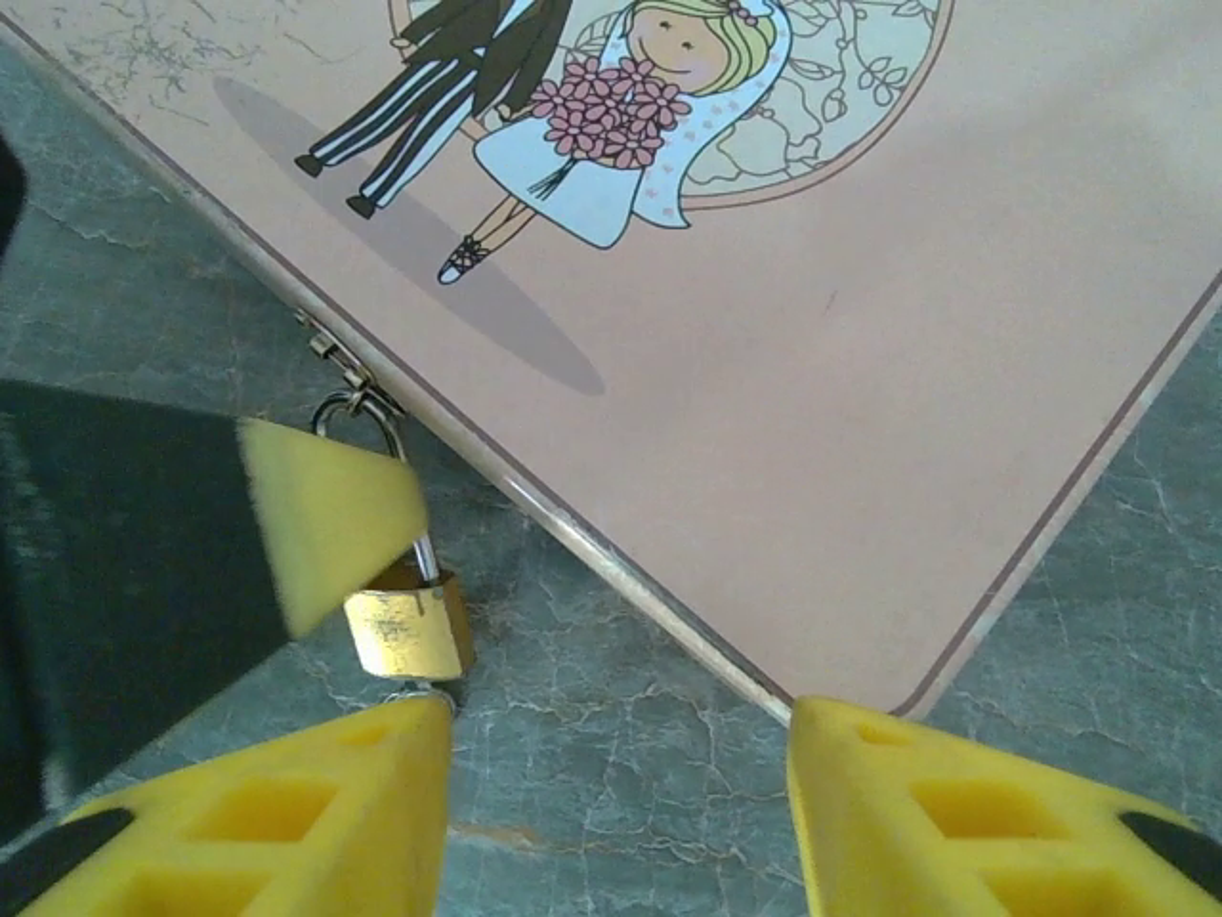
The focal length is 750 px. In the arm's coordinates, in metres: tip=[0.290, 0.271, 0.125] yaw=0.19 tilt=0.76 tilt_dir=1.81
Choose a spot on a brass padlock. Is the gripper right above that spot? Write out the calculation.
Brass padlock: at (409, 631)
Spot straight below the gripper: (640, 708)
Offset right in the image ~ -0.055 m
Offset up in the image ~ 0.019 m
Image right, in the arm's axes = (cos(yaw), sin(yaw)) = (cos(0.19), sin(0.19)) = (0.982, 0.189)
Image up, in the arm's axes = (-sin(yaw), cos(yaw)) = (-0.189, 0.982)
Move = offset right * image right + offset up * image up = -0.055 * (0.982, 0.189) + 0.019 * (-0.189, 0.982) = (-0.058, 0.008) m
Goal = tip + move = (0.290, 0.271) + (-0.058, 0.008) = (0.232, 0.279) m
Length of the move = sqrt((-0.058)**2 + 0.008**2) = 0.059 m
Lined up (within 0.02 m)? 0.059 >= 0.02, so no
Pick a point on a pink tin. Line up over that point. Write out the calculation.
Pink tin: at (804, 381)
Spot straight below the gripper: (640, 708)
Offset right in the image ~ 0.033 m
Offset up in the image ~ 0.059 m
Image right, in the arm's axes = (cos(yaw), sin(yaw)) = (cos(0.19), sin(0.19)) = (0.982, 0.189)
Image up, in the arm's axes = (-sin(yaw), cos(yaw)) = (-0.189, 0.982)
Move = offset right * image right + offset up * image up = 0.033 * (0.982, 0.189) + 0.059 * (-0.189, 0.982) = (0.021, 0.064) m
Goal = tip + move = (0.290, 0.271) + (0.021, 0.064) = (0.311, 0.335) m
Length of the move = sqrt(0.021**2 + 0.064**2) = 0.067 m
Lined up already (within 0.02 m)? 0.067 >= 0.02, so no
